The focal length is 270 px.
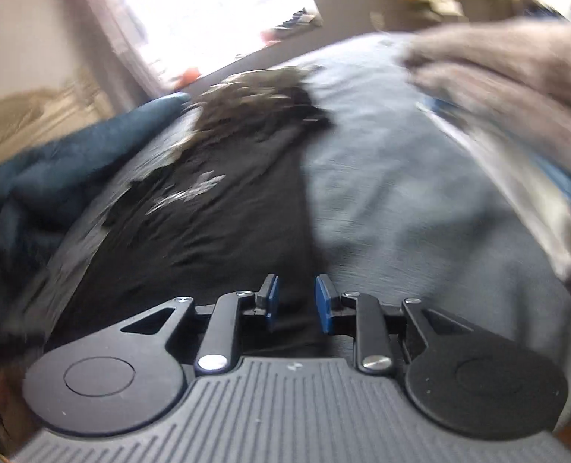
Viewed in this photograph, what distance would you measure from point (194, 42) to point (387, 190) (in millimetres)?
3012

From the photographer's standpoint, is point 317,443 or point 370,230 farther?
point 370,230

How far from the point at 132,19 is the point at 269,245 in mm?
2733

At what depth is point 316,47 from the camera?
181.9 centimetres

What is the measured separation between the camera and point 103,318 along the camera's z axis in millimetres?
289

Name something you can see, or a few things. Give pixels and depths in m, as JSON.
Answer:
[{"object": "flat black printed T-shirt", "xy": [230, 224], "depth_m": 0.304}]

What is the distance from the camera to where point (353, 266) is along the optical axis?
0.624 ft

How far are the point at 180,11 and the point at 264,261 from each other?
3151mm

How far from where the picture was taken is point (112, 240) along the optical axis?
463 mm

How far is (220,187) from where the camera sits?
39.4 cm

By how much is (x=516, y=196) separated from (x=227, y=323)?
0.210 meters

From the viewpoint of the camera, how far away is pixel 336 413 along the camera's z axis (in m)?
0.043

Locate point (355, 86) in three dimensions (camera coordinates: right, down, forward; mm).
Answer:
(148, -310, 517)

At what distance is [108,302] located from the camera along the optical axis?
30.9cm

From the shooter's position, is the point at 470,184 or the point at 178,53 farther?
the point at 178,53

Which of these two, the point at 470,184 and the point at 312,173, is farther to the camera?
the point at 312,173

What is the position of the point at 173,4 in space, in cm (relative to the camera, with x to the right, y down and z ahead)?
(-118.3, -229.4, 191.6)

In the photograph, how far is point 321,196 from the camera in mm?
268
